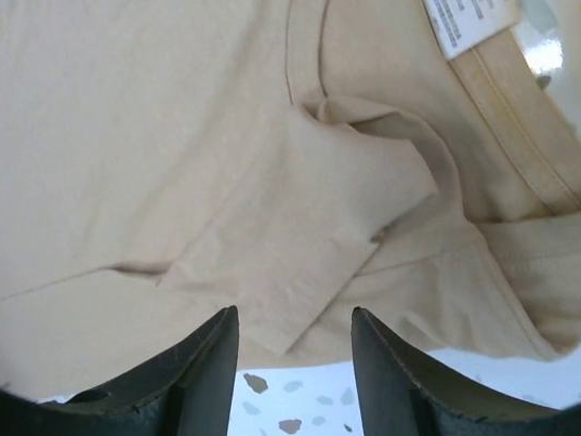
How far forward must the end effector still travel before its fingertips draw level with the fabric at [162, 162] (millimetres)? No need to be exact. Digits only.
145

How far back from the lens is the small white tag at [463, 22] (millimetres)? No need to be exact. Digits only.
175

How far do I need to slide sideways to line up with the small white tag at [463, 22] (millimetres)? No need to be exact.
right 70

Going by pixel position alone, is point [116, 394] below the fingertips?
yes

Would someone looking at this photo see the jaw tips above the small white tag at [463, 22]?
no

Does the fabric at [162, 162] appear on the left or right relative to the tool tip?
left

